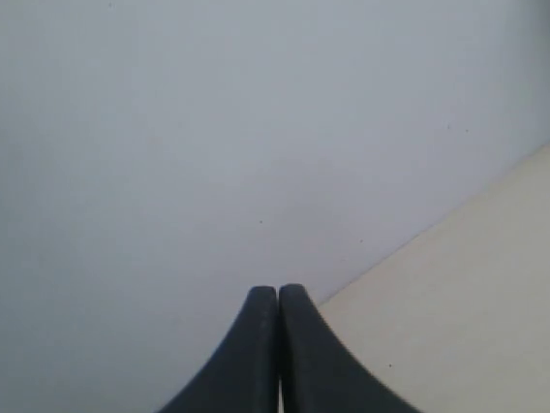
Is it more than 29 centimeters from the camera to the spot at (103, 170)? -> yep
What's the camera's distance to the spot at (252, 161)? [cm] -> 64.7 centimeters
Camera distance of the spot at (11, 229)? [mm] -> 689 millimeters
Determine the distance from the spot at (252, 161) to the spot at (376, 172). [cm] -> 16.8 centimeters
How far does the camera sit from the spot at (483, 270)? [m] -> 0.503 meters
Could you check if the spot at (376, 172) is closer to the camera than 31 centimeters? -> nope
